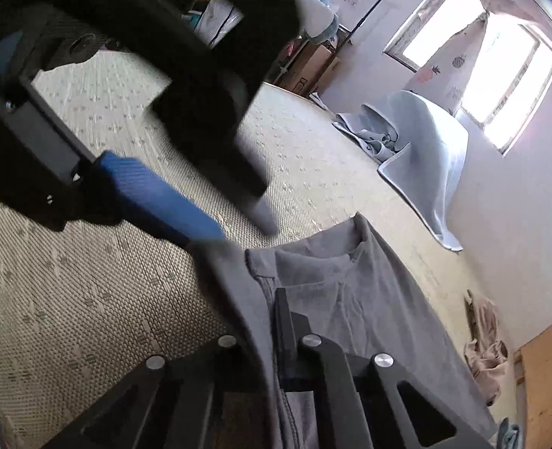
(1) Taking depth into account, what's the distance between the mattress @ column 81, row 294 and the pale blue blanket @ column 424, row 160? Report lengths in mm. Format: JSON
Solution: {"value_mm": 1016}
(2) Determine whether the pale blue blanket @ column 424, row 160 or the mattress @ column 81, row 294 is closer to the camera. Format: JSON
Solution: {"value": "mattress"}
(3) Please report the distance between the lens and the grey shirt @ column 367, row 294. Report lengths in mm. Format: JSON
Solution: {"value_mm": 222}
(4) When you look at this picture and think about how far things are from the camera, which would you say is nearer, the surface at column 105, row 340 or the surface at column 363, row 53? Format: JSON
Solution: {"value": "surface at column 105, row 340"}
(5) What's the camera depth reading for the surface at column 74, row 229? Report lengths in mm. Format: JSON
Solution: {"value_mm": 110}
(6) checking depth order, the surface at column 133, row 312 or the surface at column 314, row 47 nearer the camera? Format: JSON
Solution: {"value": "surface at column 133, row 312"}
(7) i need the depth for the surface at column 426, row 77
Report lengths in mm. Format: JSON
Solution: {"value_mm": 892}
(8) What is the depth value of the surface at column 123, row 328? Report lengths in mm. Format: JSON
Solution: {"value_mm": 96}
